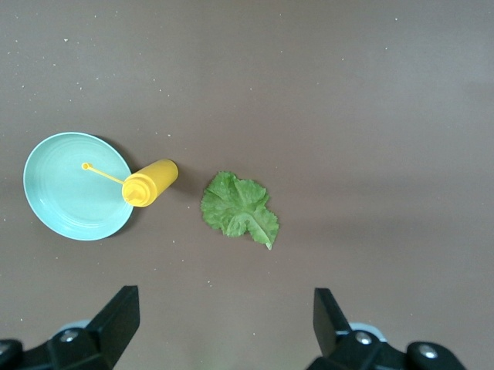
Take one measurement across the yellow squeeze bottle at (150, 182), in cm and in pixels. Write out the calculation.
Physical size ≈ 4.2 cm
Edge pixels: (139, 170), (160, 192)
Size in the image = √((160 − 139)² + (192 − 170)²) = 30 px
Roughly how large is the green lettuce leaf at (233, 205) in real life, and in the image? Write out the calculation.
Physical size ≈ 14.6 cm
Edge pixels: (204, 194), (277, 222)
Size in the image = √((277 − 204)² + (222 − 194)²) = 78 px
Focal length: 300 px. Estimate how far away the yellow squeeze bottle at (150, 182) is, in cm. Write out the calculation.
Depth = focal length × physical size / size in the image = 300 × 4.2 / 30 = 42.0 cm
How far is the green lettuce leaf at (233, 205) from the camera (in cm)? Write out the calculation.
Depth = focal length × physical size / size in the image = 300 × 14.6 / 78 = 56.2 cm
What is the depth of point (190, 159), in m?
0.537
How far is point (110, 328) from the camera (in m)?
0.119
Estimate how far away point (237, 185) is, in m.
0.536
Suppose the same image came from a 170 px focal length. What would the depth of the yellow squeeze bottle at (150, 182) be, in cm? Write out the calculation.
Depth = focal length × physical size / size in the image = 170 × 4.2 / 30 = 23.8 cm
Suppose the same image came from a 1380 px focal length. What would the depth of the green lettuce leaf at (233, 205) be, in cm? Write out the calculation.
Depth = focal length × physical size / size in the image = 1380 × 14.6 / 78 = 258.3 cm
